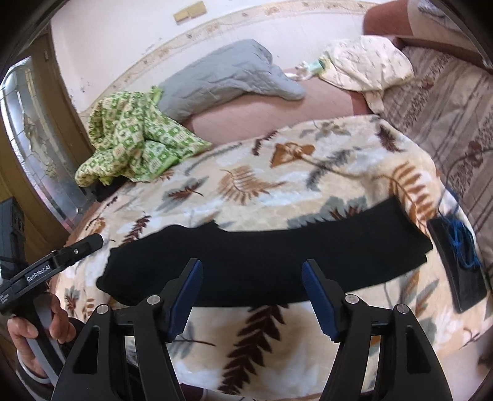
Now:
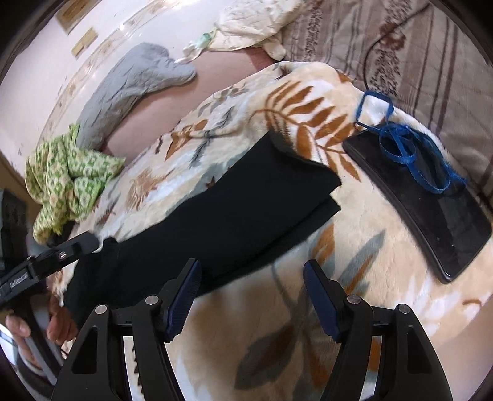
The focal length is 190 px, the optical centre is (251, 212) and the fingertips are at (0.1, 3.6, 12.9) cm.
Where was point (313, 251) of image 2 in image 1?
[408, 282]
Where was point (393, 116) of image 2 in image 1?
[457, 213]
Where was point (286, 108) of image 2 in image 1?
[406, 186]
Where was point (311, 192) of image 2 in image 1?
[416, 249]
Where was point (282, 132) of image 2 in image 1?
[400, 201]
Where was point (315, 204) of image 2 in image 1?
[416, 256]
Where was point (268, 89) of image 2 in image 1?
[394, 162]
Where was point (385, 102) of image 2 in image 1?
[455, 200]
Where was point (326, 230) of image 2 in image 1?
[416, 272]
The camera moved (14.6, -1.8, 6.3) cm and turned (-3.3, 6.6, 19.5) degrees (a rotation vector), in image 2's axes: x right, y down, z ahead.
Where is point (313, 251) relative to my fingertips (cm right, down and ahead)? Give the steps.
Same point in image 1: (408, 282)
Lens distortion: too large to triangulate
Depth ≈ 12.2 cm
Right of the camera ≈ 4.2 cm
Down from the camera ≈ 2.6 cm
From the fingertips = (right, down, depth) - fingertips = (4.2, 2.6, 12.2) - (0.1, 3.6, 12.9) = (4.1, -1.0, -0.7) cm
Is that point where the fingertips would close? maybe
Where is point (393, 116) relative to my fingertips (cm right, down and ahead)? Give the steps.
Same point in image 1: (457, 213)
Lens distortion: too large to triangulate
Depth ≈ 13.7 cm
Right of the camera ≈ 14.7 cm
Down from the camera ≈ -10.0 cm
From the fingertips = (right, down, depth) - fingertips = (14.7, -10.0, 13.7) - (0.1, 3.6, 12.9) = (14.6, -13.6, 0.8) cm
Is that point where the fingertips would close? no
